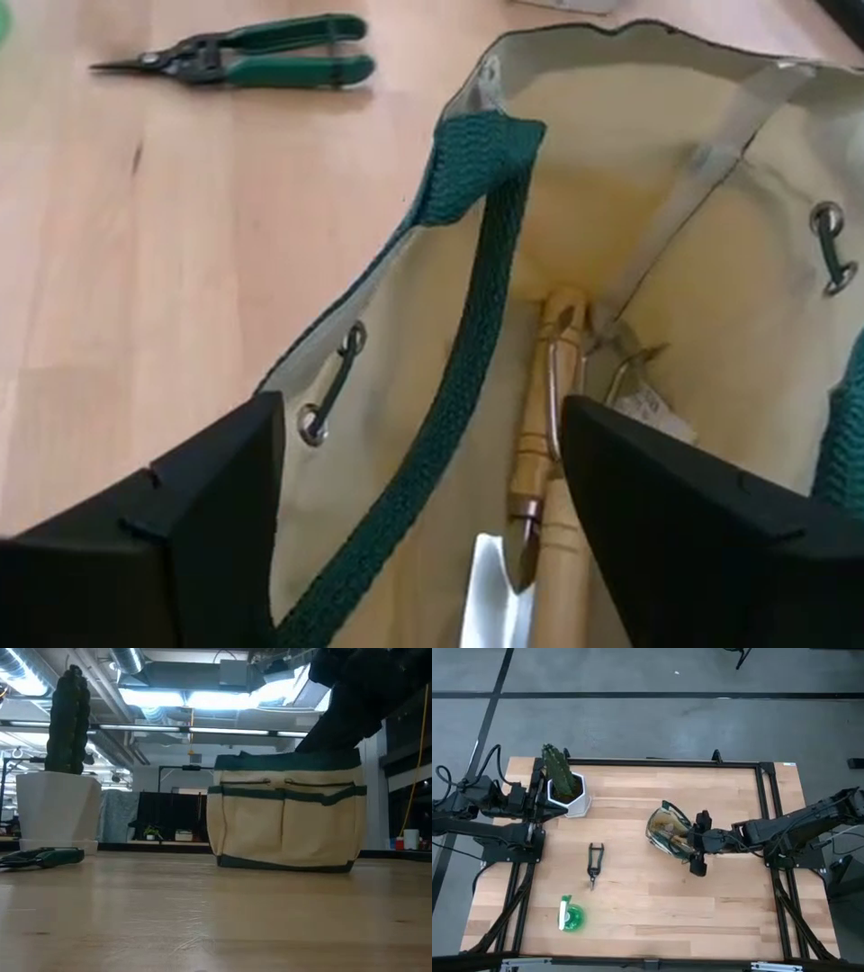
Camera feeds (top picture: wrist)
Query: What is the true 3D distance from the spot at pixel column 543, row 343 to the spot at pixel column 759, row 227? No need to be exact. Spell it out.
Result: Eight centimetres
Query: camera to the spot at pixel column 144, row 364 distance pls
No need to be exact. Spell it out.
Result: Twenty-four centimetres
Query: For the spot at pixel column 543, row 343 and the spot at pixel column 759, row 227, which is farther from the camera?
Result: The spot at pixel column 543, row 343
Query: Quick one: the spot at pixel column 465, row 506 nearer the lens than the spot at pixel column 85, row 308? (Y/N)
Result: Y
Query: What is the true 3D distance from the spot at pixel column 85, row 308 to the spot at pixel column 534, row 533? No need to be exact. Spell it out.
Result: Twenty-one centimetres
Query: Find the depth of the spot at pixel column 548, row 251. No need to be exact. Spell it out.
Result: Twenty-two centimetres
